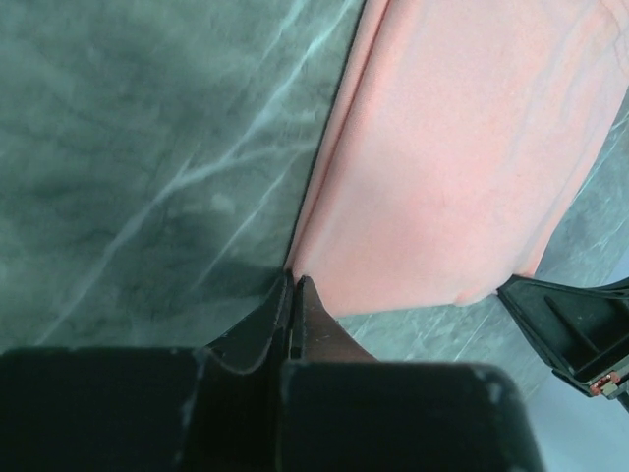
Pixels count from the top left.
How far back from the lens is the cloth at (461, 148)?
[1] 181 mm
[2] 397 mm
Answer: 1
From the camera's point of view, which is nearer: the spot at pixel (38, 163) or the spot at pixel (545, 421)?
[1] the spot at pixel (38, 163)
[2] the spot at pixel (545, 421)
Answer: 1
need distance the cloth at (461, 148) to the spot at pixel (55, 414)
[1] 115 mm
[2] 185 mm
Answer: 2
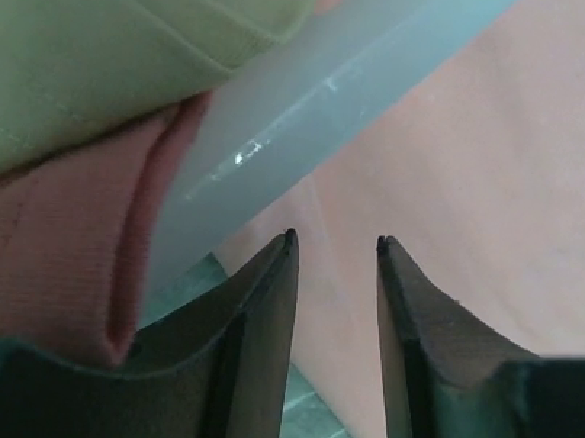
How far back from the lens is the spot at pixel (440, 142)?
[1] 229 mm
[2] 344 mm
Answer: 1
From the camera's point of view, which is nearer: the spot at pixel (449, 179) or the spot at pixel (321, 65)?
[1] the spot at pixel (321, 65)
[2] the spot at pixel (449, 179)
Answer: 1
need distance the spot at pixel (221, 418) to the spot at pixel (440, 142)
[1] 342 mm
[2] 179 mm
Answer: 2
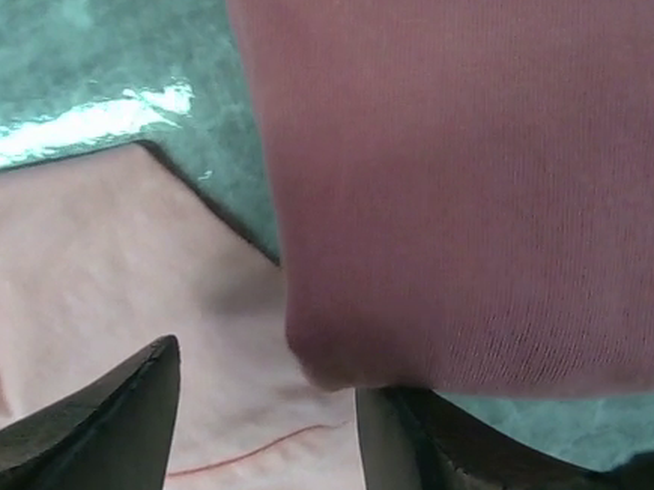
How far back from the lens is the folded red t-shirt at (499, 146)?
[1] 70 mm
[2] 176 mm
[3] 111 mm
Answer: 3
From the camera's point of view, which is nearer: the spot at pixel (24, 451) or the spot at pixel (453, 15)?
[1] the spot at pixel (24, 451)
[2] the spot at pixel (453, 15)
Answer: 1
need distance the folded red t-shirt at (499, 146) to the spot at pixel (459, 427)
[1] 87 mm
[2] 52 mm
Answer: 2
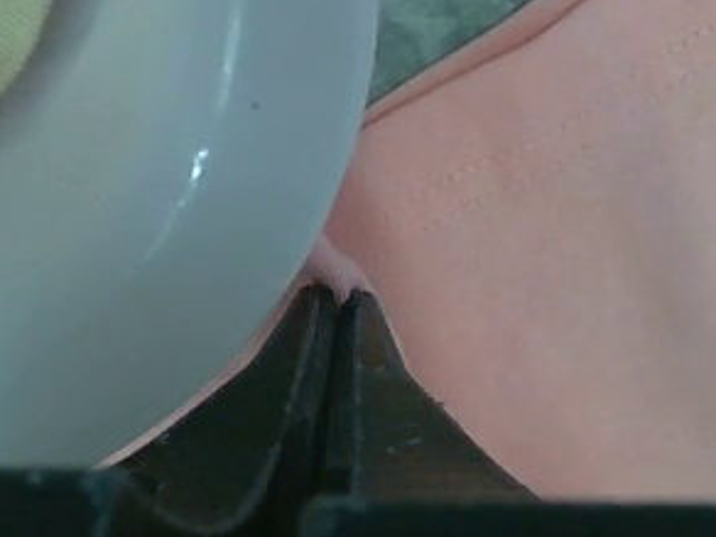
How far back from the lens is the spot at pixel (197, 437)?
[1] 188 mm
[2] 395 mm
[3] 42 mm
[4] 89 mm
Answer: 4
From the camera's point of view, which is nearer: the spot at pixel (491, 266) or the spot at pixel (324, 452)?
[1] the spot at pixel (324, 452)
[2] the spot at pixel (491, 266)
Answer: 1
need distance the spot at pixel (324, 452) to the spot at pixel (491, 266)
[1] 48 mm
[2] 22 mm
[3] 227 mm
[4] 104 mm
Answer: 4
